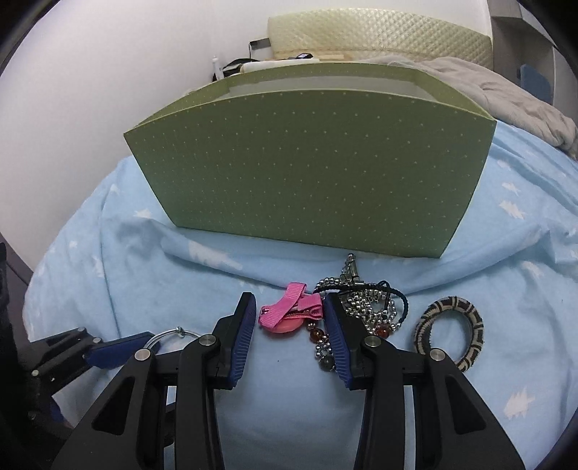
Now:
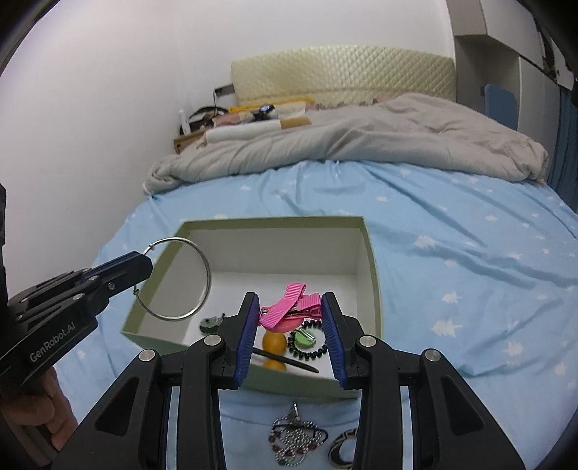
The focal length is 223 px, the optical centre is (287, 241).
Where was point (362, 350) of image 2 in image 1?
on the gripper
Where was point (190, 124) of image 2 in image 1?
[224, 72]
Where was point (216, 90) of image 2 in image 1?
[251, 43]
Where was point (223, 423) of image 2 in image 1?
[229, 291]
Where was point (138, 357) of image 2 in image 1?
on the gripper
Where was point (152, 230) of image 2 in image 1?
hidden
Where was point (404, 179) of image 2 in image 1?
hidden
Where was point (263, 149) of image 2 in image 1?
hidden
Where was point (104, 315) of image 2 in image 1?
[111, 197]
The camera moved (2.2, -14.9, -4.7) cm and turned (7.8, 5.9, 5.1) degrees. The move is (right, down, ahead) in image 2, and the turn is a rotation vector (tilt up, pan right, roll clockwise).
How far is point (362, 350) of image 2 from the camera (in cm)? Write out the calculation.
Same point in image 1: it moves with the camera, so can't triangulate
Depth by eye: about 7.2 cm
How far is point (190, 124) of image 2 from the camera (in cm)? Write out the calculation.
Same point in image 1: (224, 72)
Lens distortion: too large to triangulate
Depth by eye: about 144.9 cm
